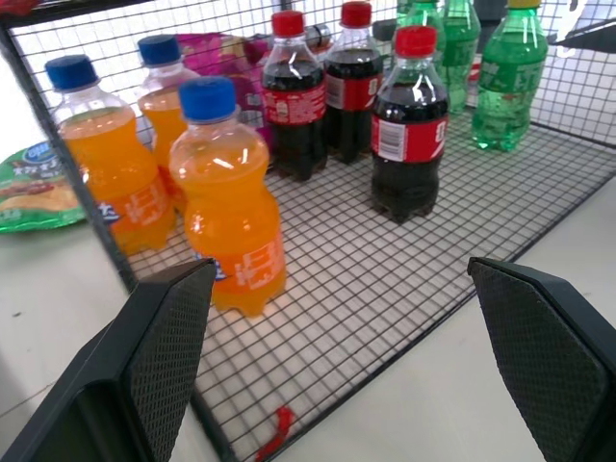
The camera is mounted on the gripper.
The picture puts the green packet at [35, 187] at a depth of 38.2 cm.
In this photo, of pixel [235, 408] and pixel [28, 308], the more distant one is pixel [28, 308].
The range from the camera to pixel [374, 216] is 34.7 cm.
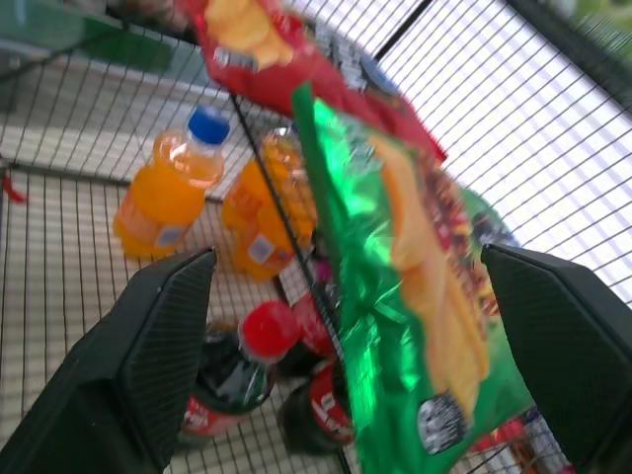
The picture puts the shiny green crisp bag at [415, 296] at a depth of 13.2 cm.
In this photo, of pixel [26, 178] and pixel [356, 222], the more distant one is pixel [26, 178].
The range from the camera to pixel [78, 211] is 36.7 cm.
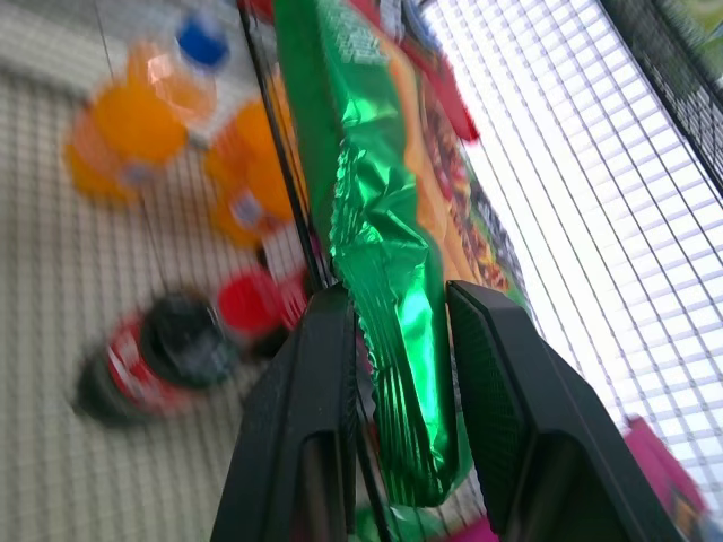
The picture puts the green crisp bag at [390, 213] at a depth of 10.2 cm.
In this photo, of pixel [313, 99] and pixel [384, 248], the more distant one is pixel [313, 99].
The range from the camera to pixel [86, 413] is 27.2 cm.
